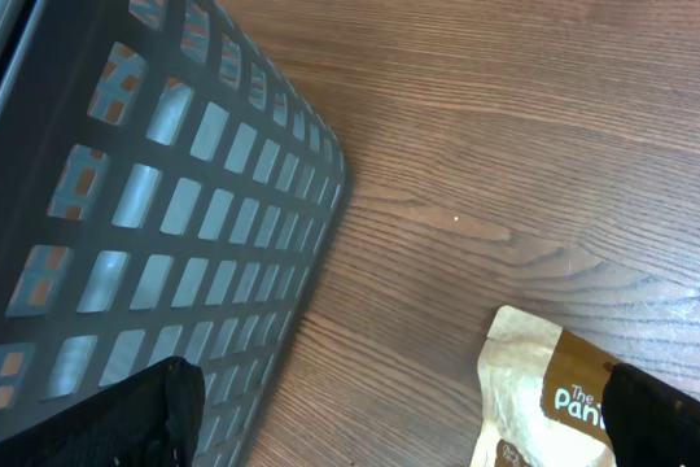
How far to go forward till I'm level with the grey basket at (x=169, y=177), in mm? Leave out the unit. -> 97
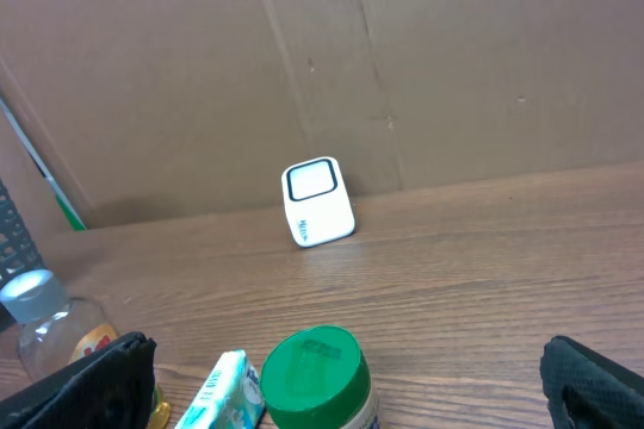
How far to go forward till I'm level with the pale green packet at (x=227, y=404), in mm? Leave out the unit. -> 121
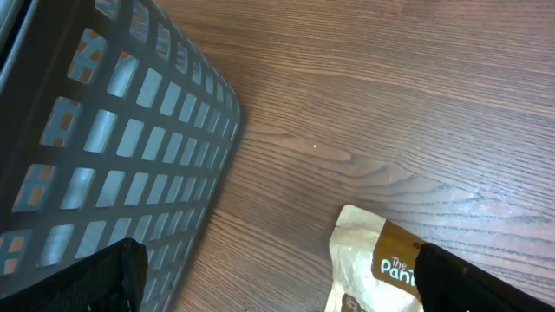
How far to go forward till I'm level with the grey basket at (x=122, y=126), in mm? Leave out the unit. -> 97
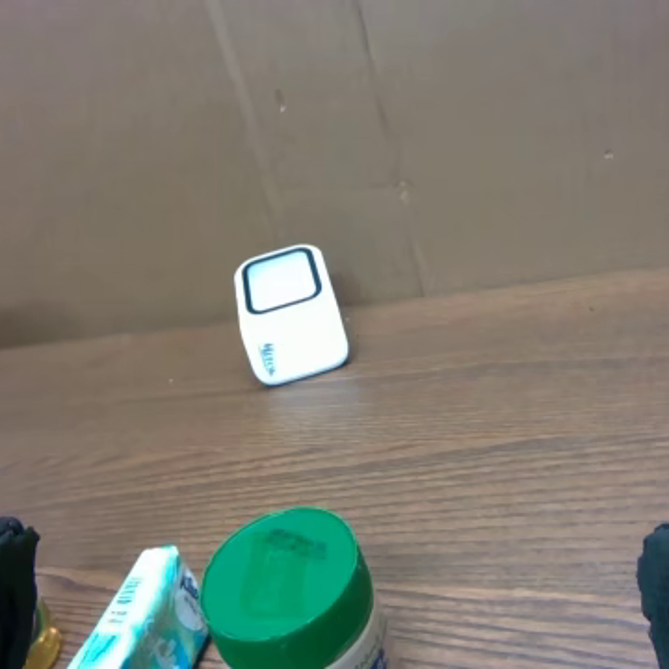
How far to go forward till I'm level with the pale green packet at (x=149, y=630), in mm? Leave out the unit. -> 121
